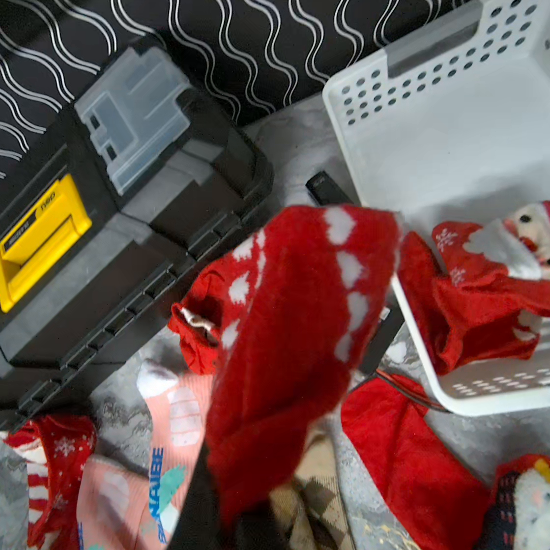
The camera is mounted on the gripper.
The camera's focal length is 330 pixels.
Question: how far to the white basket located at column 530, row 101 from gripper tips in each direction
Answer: The hand-frame displacement from the fingertips to the white basket located at column 530, row 101 is 11.5 in to the right, 2.9 in up and 11.6 in forward.

